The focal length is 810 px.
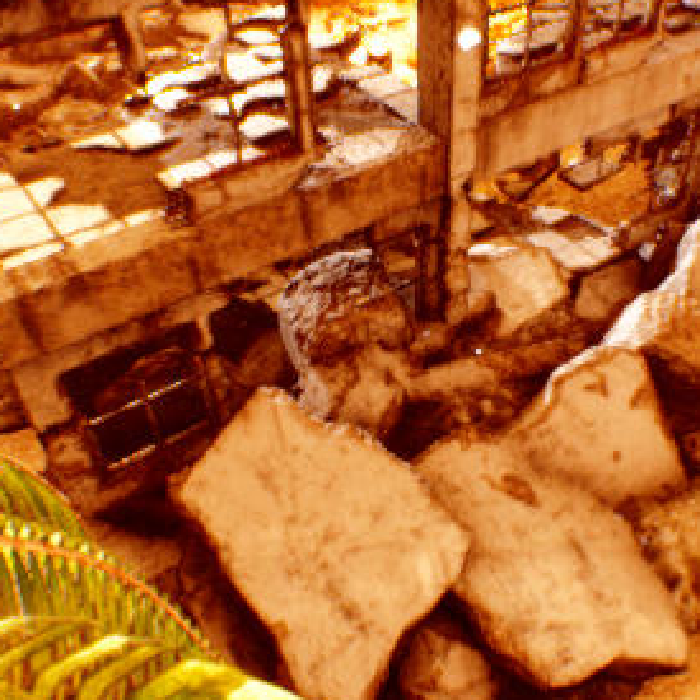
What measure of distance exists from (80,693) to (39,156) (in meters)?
8.23

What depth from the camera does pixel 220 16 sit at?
64.8 feet

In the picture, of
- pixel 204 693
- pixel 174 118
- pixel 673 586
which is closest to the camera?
pixel 204 693

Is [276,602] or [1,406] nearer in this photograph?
[276,602]

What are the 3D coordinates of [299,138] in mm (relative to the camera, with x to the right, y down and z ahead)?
(-438, -2008, 7839)

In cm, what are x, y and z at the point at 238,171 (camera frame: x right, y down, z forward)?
(-99, -165, 771)

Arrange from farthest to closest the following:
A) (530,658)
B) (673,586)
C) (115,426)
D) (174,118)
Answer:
(115,426), (174,118), (673,586), (530,658)

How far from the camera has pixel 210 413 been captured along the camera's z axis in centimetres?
932

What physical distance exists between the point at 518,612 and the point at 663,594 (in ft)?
6.37

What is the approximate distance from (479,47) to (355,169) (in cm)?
176

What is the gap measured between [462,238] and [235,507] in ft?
13.4

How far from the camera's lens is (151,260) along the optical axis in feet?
24.8

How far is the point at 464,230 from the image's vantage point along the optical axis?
9.56 meters

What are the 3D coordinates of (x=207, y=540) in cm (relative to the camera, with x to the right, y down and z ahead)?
(-132, 184, 803)

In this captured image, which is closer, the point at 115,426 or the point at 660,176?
the point at 115,426

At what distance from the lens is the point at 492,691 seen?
8028 millimetres

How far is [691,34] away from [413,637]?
336 inches

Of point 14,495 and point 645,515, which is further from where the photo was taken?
point 645,515

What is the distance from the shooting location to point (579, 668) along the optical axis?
25.6 ft

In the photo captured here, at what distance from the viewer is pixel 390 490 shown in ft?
27.3

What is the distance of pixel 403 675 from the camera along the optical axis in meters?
7.94

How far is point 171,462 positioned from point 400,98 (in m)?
4.91

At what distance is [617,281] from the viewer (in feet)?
39.6
